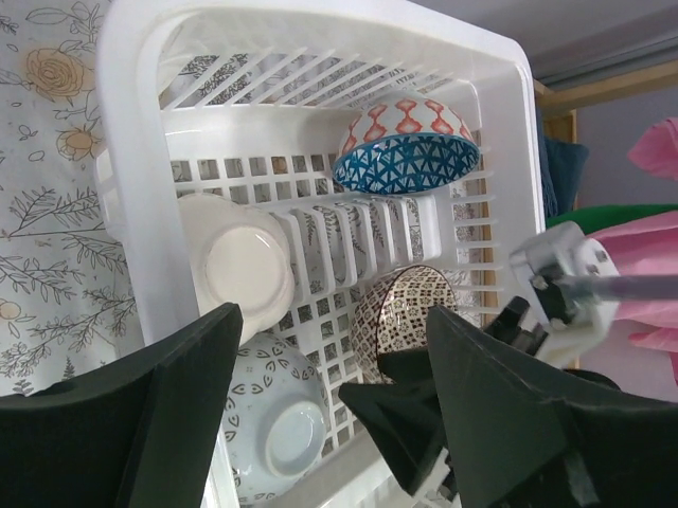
The spot at (x=75, y=170) and the spot at (x=238, y=162): which is further from the camera?
spot at (x=238, y=162)
The spot at (x=320, y=435) closer than 10 centimetres to the lens?
No.
What's the distance from my viewpoint to the spot at (x=391, y=48)? Report lengths in cm. Leave out the unit.
22.4
Say the depth of the spot at (x=113, y=239). Report lengths in cm. Leave out the unit.
24.8
From where the camera stands, is the spot at (x=28, y=358) or the spot at (x=653, y=214) closer?
spot at (x=28, y=358)
What's the spatial distance between the spot at (x=238, y=162) and the spot at (x=391, y=48)? Report lengths in cm. Leave out the unit.
13.3
